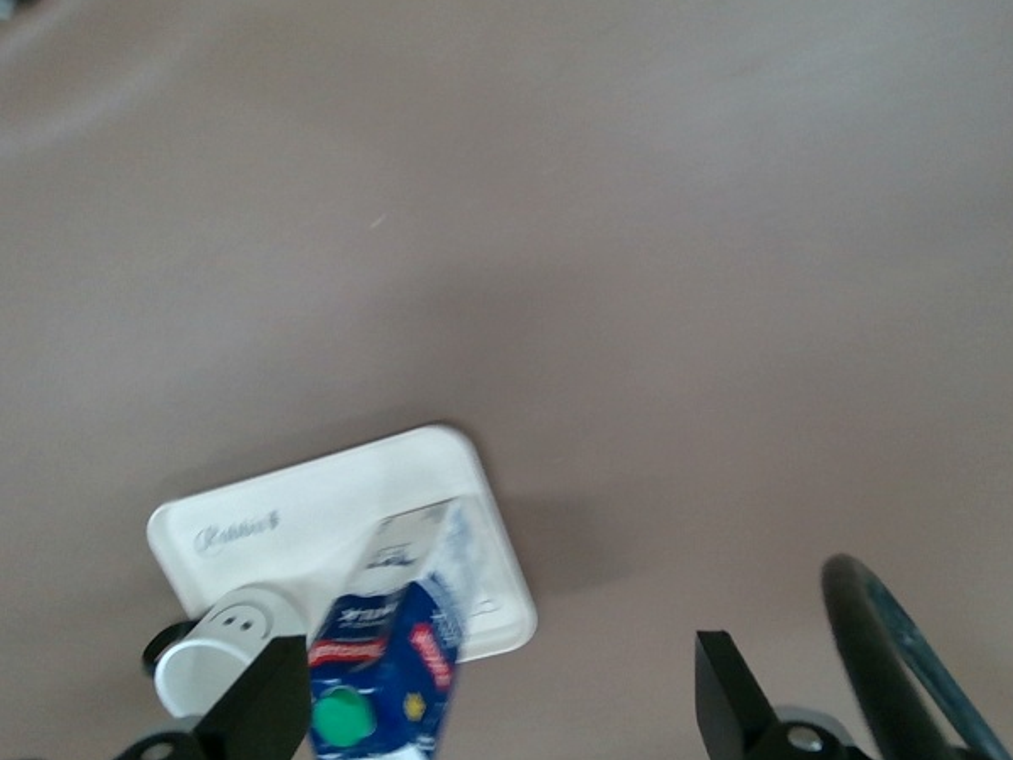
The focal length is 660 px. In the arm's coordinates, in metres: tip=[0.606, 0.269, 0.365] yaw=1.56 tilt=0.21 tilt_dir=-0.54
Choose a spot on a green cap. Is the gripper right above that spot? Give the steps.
Green cap: pixel (344, 718)
Going straight down, the gripper lands at: (575, 344)
Offset right in the picture ≈ -0.121 m
Offset up in the picture ≈ -0.174 m
Picture right, in the arm's axes = (cos(yaw), sin(yaw)) = (cos(1.56), sin(1.56)) = (0.011, 1.000)
Picture up, in the arm's axes = (-sin(yaw), cos(yaw)) = (-1.000, 0.011)
Move = offset right × picture right + offset up × picture up = -0.121 × (0.011, 1.000) + (-0.174) × (-1.000, 0.011) = (0.173, -0.123) m
Goal = tip + move = (0.606, 0.269) + (0.173, -0.123) = (0.779, 0.146) m
Length of the move = √(0.173² + (-0.123)²) = 0.212 m
Lined up (within 0.02 m)? 0.212 ≥ 0.02, so no
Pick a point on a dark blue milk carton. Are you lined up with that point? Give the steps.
Dark blue milk carton: pixel (389, 638)
Going straight down, the gripper lands at: (575, 344)
Offset right in the picture ≈ -0.105 m
Offset up in the picture ≈ -0.148 m
Picture right, in the arm's axes = (cos(yaw), sin(yaw)) = (cos(1.56), sin(1.56)) = (0.011, 1.000)
Picture up, in the arm's axes = (-sin(yaw), cos(yaw)) = (-1.000, 0.011)
Move = offset right × picture right + offset up × picture up = -0.105 × (0.011, 1.000) + (-0.148) × (-1.000, 0.011) = (0.147, -0.107) m
Goal = tip + move = (0.606, 0.269) + (0.147, -0.107) = (0.753, 0.162) m
Length of the move = √(0.147² + (-0.107)²) = 0.182 m
Lined up (within 0.02 m)? 0.182 ≥ 0.02, so no
